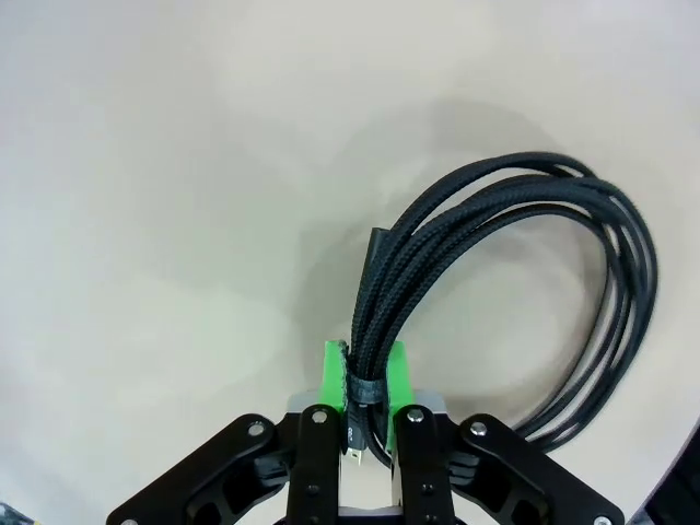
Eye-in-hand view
Is the camera closer to point [267, 37] than to point [306, 470]?
(a) No
(b) Yes
a
Farther one, point [203, 18] or point [566, 261]?
(a) point [566, 261]
(b) point [203, 18]
a
distance from camera to point [168, 214]?
(a) 30.3 cm
(b) 16.5 cm
(c) 9.0 cm
(d) 55.5 cm
b
Distance of point [258, 287] from the lens?
(a) 17.6 cm
(b) 55.4 cm
(c) 9.9 cm
(d) 31.2 cm
a
Find the distance between point [273, 176] and the camera.
(a) 29.1 cm
(b) 16.1 cm
(c) 8.9 cm
(d) 52.7 cm
b
